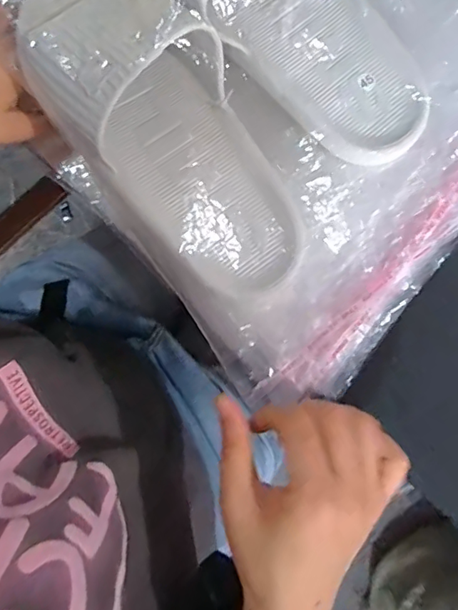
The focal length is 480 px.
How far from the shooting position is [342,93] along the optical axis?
0.318m

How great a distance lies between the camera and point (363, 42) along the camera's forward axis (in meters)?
0.309

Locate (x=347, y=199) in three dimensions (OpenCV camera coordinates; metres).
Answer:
(0.087, -0.081, 0.338)

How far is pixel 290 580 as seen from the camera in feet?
0.997

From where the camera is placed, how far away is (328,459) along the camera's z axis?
293 mm

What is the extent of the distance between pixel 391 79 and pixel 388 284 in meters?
0.147

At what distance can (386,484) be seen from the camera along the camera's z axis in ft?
1.054

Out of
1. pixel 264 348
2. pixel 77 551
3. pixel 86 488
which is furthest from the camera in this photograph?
pixel 264 348

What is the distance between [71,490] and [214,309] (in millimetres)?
128

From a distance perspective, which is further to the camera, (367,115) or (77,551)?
(367,115)

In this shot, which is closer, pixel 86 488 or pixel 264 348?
pixel 86 488

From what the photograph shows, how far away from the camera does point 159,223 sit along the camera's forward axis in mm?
324

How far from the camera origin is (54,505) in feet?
0.972

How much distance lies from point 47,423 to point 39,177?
95.2cm

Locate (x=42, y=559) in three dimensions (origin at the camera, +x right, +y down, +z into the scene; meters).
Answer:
(-0.084, 0.108, 0.266)

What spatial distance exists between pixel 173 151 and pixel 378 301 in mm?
174

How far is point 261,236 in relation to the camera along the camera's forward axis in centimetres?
32.2

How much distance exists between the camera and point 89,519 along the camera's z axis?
302 millimetres

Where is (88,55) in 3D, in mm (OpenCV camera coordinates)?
(-89, -159, 280)

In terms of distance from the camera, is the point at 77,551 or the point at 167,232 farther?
the point at 167,232

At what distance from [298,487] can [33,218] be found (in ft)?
3.420

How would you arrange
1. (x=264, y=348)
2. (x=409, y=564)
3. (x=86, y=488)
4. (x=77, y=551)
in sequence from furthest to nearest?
1. (x=409, y=564)
2. (x=264, y=348)
3. (x=86, y=488)
4. (x=77, y=551)

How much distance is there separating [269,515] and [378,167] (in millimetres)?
228
